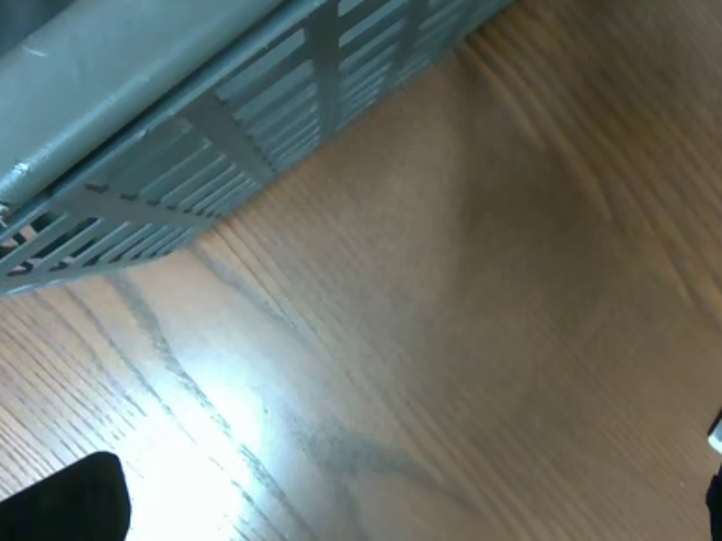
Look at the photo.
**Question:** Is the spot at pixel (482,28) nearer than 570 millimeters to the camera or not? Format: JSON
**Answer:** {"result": true}

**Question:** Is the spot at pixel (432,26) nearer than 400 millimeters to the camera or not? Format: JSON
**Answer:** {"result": true}

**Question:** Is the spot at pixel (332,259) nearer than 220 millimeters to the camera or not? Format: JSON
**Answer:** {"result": false}

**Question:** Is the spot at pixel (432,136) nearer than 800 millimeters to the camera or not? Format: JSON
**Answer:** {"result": true}

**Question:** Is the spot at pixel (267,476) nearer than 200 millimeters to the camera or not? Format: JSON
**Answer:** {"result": false}

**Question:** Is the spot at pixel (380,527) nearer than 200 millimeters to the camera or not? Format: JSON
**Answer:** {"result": false}

